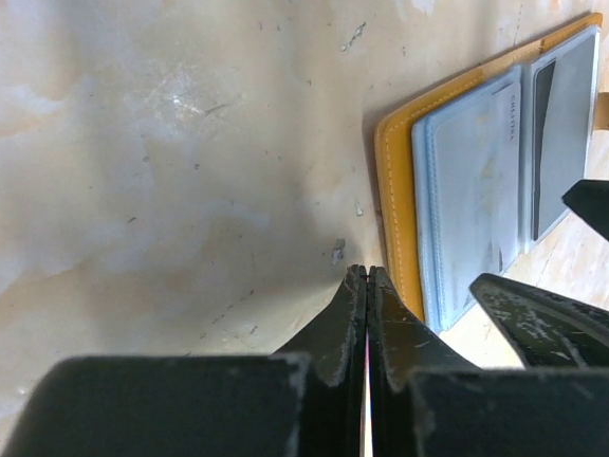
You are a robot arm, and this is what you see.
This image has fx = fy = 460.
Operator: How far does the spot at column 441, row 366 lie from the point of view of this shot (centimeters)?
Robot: 7.5
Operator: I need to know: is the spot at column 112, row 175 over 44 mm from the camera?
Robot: yes
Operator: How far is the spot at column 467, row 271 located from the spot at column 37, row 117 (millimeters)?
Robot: 151
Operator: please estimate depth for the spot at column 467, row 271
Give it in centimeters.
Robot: 18.0
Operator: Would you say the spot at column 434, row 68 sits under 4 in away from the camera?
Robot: no
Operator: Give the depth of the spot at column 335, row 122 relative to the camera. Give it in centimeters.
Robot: 13.0
